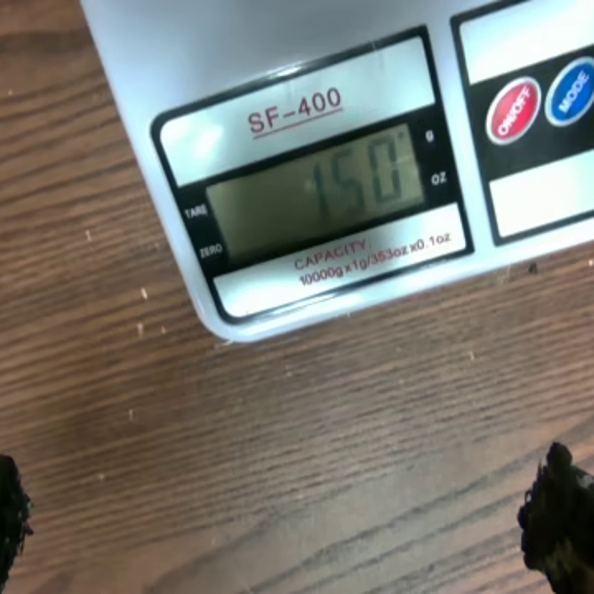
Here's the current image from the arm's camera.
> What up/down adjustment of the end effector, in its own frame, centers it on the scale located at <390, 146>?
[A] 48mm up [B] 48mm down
A
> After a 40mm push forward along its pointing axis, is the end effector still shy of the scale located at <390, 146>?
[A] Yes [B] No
A
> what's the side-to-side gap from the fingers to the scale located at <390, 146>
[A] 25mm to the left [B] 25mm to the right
B
